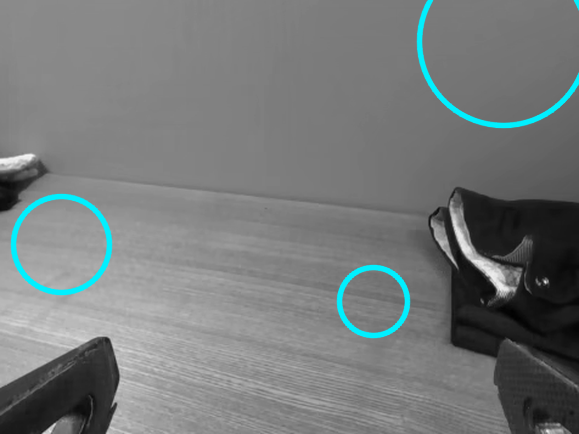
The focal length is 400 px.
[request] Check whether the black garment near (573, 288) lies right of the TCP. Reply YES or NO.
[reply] YES
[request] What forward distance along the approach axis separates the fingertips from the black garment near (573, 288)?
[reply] 234 mm
